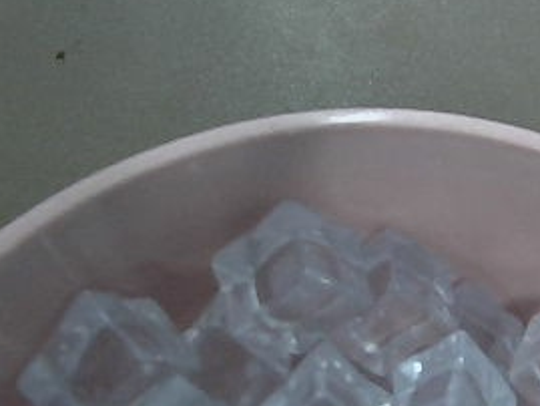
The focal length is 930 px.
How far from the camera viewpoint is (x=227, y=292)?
0.191 metres

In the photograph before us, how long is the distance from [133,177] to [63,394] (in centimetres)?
5.0

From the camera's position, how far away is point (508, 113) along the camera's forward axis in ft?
0.898

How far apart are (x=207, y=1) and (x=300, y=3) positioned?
0.027 m

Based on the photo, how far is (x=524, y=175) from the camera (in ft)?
0.560

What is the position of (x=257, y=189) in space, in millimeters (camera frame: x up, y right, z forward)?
(2, -2, 175)

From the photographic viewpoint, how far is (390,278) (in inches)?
7.71

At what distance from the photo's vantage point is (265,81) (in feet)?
0.888

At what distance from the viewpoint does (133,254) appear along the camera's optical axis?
176 millimetres

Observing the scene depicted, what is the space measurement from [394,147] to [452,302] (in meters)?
0.049

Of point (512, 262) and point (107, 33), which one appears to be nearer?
point (512, 262)

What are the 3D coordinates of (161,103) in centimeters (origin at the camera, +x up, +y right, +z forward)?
(2.8, -3.0, 26.6)

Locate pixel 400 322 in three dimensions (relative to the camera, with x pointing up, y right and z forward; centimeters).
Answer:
(-2.5, 2.8, 19.5)

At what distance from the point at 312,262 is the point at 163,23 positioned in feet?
0.367

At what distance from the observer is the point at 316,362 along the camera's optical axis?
18.9 centimetres

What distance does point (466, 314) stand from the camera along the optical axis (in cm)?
19.9

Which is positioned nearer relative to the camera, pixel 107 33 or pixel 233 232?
pixel 233 232

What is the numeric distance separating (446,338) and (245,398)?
0.044 meters

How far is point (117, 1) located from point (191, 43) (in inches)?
0.95

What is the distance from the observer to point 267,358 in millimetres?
189
